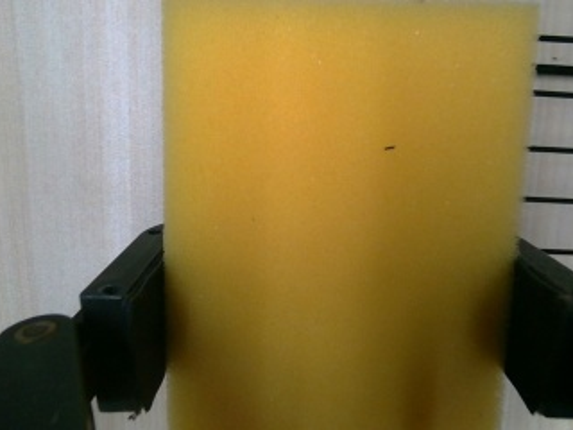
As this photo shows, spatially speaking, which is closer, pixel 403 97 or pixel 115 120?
pixel 403 97

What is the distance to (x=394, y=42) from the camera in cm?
6.2

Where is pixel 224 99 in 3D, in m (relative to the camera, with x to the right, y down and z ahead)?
(-0.010, -0.019, 0.064)

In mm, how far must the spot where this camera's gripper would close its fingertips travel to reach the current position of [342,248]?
45

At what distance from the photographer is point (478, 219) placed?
0.069 m

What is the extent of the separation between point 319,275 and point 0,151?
0.503ft

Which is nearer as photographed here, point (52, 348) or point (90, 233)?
point (52, 348)

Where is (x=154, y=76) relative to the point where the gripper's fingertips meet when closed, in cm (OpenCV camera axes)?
(-6.1, -6.2, 4.3)

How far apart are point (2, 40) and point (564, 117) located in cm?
23.3

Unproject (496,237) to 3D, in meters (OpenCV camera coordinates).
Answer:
(0.039, 0.004, 0.071)

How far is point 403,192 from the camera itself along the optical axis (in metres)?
0.066

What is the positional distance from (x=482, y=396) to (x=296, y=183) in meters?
0.056

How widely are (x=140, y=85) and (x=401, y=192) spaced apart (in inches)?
5.06

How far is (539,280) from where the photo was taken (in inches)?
2.84

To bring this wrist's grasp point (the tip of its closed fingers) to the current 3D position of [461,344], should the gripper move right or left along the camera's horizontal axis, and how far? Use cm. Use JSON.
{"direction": "right", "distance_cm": 2.4}

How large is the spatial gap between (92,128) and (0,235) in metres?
0.059

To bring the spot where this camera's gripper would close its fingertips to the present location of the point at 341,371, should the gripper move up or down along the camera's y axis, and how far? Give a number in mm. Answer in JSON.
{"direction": "down", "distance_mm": 22}

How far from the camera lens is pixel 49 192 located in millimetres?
158

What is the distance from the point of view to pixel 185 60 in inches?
2.60

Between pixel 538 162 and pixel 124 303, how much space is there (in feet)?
0.571

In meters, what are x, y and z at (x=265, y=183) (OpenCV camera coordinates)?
(-0.003, -0.005, 0.066)

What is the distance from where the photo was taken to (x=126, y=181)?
159 mm

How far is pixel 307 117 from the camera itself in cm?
6.4

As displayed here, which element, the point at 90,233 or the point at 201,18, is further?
the point at 90,233

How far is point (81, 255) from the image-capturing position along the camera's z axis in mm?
162
